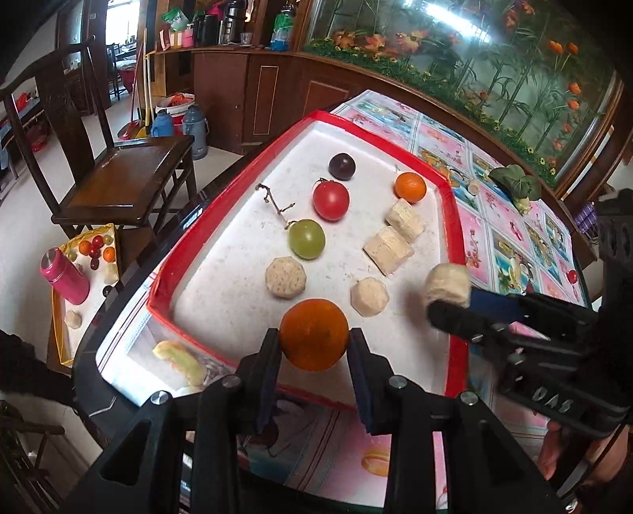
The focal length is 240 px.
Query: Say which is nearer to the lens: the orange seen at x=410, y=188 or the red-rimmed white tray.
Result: red-rimmed white tray
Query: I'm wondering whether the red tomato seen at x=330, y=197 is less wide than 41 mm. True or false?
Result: True.
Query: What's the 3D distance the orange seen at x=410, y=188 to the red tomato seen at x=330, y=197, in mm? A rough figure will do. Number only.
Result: 103
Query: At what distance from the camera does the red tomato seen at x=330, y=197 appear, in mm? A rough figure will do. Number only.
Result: 184
